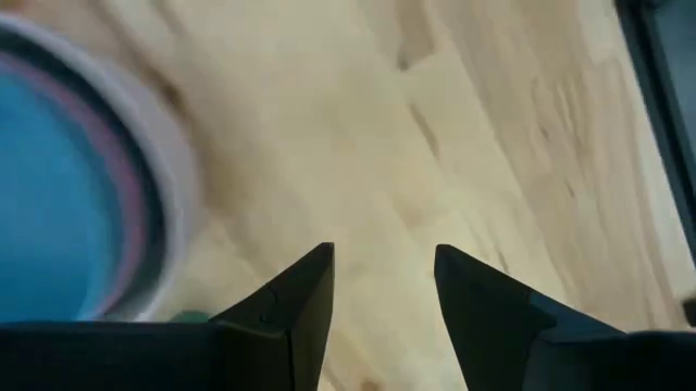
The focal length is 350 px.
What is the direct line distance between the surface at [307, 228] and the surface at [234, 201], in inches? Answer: 2.5
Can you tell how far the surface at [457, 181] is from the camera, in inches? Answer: 11.2
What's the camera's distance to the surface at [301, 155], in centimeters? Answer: 28.5
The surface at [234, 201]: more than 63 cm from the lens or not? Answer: No
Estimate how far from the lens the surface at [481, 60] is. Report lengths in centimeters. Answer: 26.3
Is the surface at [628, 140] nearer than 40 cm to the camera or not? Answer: Yes
